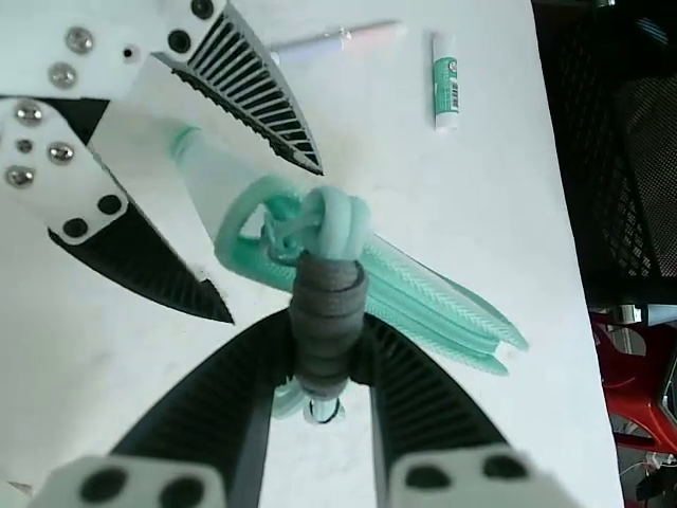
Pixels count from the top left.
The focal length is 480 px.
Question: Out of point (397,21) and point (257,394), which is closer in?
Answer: Point (257,394)

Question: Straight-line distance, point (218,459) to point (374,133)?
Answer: 35.0cm

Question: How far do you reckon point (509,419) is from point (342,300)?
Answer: 40.6cm

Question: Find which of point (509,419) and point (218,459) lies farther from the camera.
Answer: Point (509,419)

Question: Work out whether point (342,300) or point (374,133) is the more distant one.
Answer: Point (374,133)

